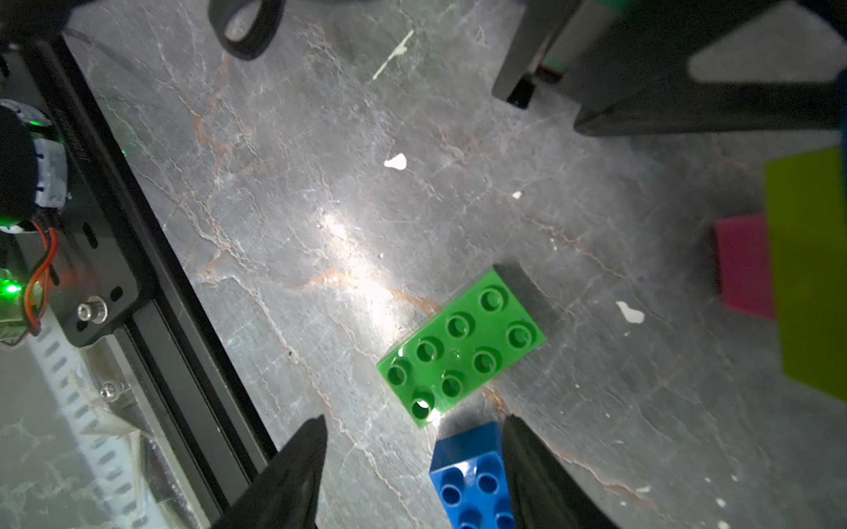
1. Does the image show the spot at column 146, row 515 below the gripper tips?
Yes.
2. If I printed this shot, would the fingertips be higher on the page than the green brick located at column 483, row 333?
No.
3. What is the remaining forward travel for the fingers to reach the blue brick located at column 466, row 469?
The blue brick located at column 466, row 469 is 0.5in ahead.
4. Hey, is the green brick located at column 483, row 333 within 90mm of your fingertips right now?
Yes
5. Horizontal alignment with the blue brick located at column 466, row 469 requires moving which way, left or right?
For the blue brick located at column 466, row 469, it's right.
